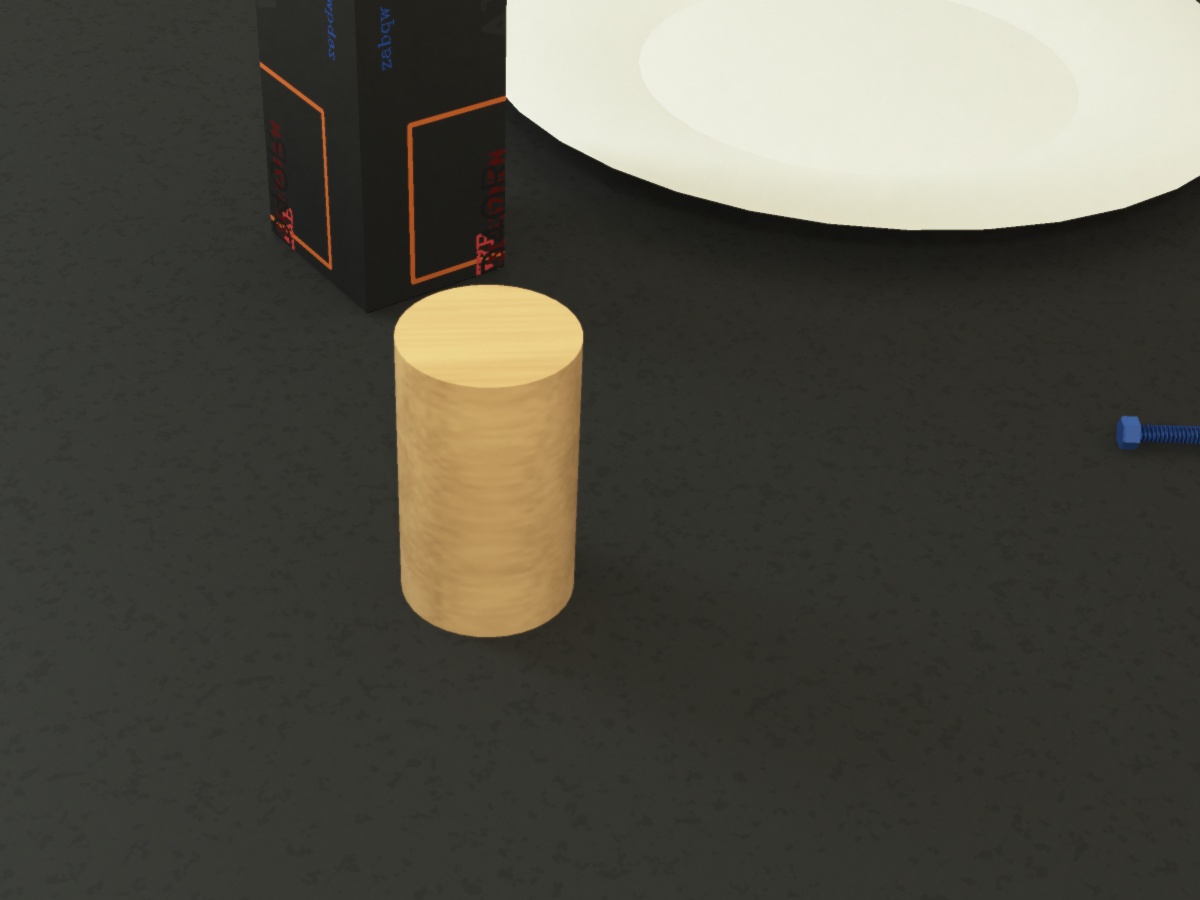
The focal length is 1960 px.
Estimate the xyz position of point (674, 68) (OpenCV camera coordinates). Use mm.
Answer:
(21, -109, 562)

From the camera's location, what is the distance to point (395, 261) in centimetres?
45.4

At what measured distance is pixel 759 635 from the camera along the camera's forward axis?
37.2 centimetres

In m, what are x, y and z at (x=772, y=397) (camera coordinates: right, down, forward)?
(0.038, -0.012, 0.436)

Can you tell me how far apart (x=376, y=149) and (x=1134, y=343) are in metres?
0.182

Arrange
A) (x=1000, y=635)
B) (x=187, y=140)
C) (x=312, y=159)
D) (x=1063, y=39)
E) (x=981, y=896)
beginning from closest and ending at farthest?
1. (x=981, y=896)
2. (x=1000, y=635)
3. (x=312, y=159)
4. (x=187, y=140)
5. (x=1063, y=39)

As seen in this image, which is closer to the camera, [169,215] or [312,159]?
[312,159]

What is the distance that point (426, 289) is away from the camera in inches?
18.28

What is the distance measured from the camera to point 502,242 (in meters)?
0.471

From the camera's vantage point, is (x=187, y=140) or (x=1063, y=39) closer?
(x=187, y=140)

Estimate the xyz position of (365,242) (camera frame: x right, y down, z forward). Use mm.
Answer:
(-53, -47, 446)

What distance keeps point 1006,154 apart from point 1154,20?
0.092 meters

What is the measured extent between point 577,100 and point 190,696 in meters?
0.231

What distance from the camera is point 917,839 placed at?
331 mm

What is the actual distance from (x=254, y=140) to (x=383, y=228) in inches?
3.75

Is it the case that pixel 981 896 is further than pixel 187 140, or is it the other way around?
pixel 187 140

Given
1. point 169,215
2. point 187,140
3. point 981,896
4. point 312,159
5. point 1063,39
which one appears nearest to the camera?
point 981,896

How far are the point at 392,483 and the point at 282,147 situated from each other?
0.103 m

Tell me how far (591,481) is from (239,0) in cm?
26.2

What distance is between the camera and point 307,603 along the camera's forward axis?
37.4 cm

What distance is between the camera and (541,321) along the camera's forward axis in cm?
35.2

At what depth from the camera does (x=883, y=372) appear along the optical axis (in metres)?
0.446

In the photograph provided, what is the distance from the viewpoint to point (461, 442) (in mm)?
342
